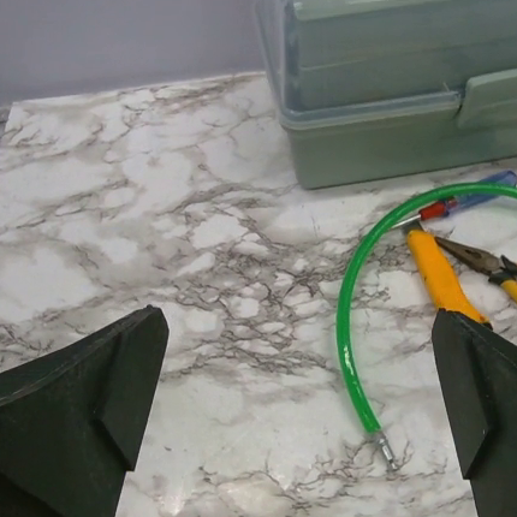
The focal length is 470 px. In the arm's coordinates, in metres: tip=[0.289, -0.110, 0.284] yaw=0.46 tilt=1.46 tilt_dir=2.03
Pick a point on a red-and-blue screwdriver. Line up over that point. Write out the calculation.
Red-and-blue screwdriver: pixel (468, 201)
Where the gripper would land: (316, 472)
Offset right in the image ≈ 0.161 m
Offset up in the image ≈ 0.263 m
Image right, in the arm's axes = (cos(yaw), sin(yaw)) = (cos(0.46), sin(0.46)) = (0.896, 0.444)
Image up, in the arm's axes = (-sin(yaw), cos(yaw)) = (-0.444, 0.896)
Move = offset right · image right + offset up · image up = 0.161 · (0.896, 0.444) + 0.263 · (-0.444, 0.896) = (0.027, 0.307) m
New position = tip + move = (0.289, -0.110) + (0.027, 0.307) = (0.316, 0.197) m
Distance to move = √(0.027² + 0.307²) = 0.308 m
Lined up already (within 0.02 m)? 0.308 ≥ 0.02, so no
